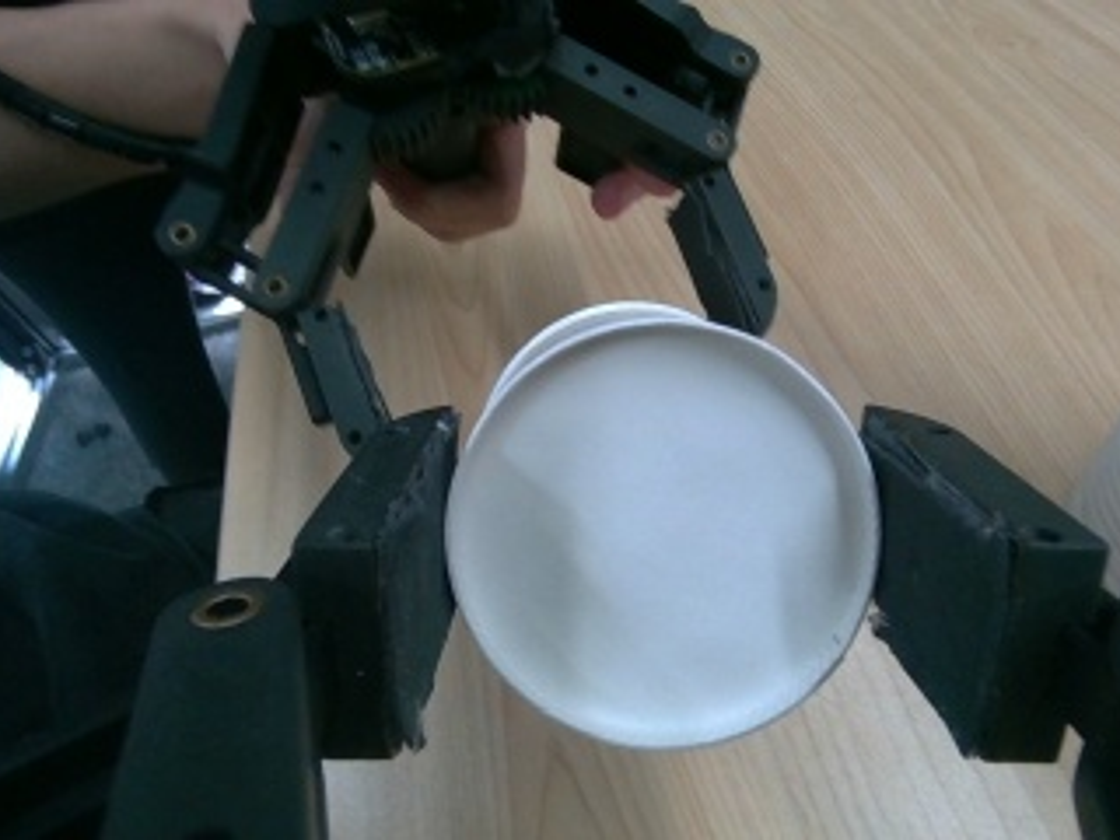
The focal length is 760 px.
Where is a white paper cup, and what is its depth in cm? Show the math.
Pixel: (666, 516)
Edge pixels: (449, 533), (876, 533)
Size in pixels = 876 - 449 = 427 px
Actual size ≈ 4.9 cm
Depth = focal length × actual size / size in pixels = 760 × 4.9 / 427 = 8.7 cm
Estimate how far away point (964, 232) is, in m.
0.306
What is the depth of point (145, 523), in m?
0.371
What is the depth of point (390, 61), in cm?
16.6
